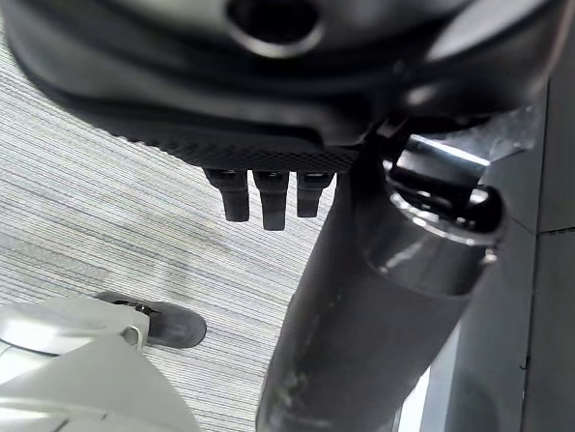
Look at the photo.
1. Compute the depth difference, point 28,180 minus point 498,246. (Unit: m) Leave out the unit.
0.424
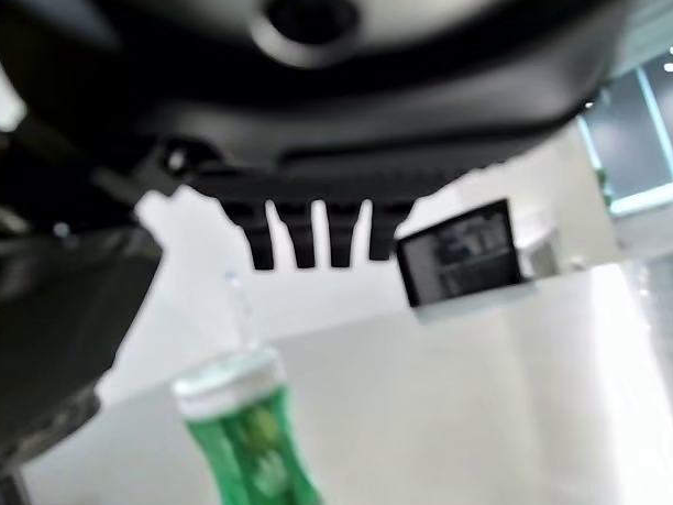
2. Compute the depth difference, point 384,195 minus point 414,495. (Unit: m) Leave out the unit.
-0.084
